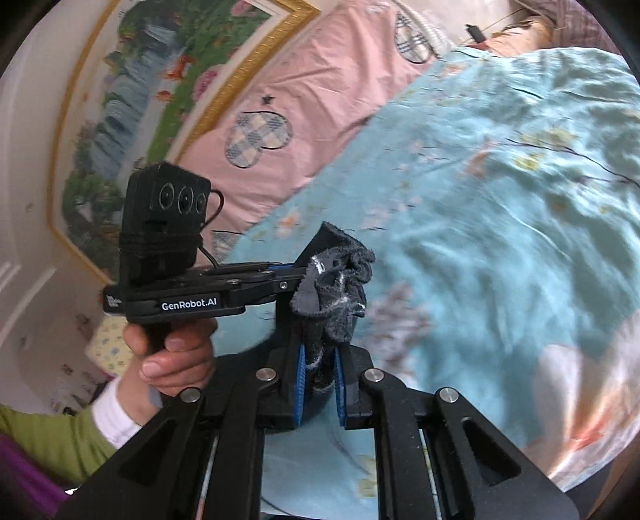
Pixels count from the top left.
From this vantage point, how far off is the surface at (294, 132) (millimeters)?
634 millimeters
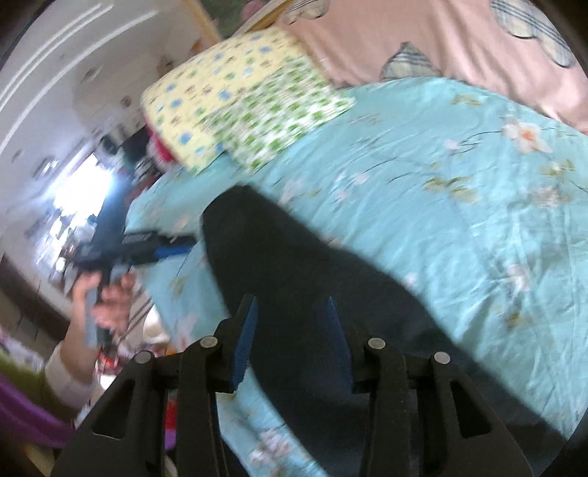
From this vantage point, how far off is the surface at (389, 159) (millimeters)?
321 millimeters
